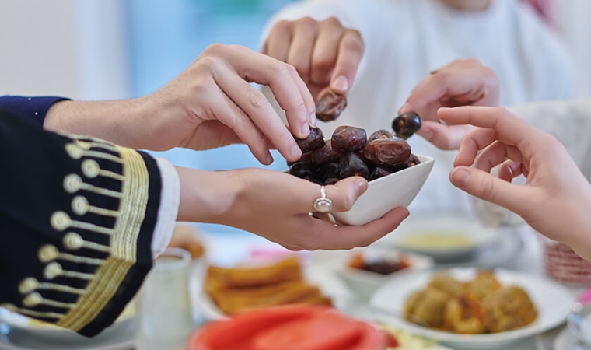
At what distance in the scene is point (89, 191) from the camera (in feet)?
1.68

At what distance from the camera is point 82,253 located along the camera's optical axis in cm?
51

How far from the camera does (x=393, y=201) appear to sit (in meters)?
0.63

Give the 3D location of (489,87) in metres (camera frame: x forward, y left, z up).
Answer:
(0.89, -0.29, 0.13)

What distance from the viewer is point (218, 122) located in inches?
31.4

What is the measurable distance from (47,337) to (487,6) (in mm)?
1686

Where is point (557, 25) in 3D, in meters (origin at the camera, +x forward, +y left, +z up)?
(2.87, -1.27, 0.72)

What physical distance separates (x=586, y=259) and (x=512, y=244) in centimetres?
87

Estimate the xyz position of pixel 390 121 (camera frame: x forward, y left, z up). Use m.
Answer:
(0.86, -0.14, 0.08)

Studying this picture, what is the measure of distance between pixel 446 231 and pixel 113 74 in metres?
2.54

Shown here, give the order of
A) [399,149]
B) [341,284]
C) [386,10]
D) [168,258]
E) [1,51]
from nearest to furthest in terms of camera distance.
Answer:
[399,149], [168,258], [341,284], [386,10], [1,51]

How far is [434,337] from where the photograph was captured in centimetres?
95

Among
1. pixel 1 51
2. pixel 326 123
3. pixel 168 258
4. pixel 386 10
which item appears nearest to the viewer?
pixel 326 123

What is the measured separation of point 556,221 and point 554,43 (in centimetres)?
169

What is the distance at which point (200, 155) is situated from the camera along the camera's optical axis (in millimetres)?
3951

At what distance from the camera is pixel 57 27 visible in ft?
9.97

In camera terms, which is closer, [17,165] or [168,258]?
[17,165]

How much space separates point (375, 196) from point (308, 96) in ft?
0.49

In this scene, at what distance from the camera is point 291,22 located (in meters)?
1.05

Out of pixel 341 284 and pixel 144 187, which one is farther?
pixel 341 284

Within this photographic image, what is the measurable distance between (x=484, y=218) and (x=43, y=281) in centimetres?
74

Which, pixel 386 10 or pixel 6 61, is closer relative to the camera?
pixel 386 10

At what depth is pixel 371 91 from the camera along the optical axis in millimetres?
1783
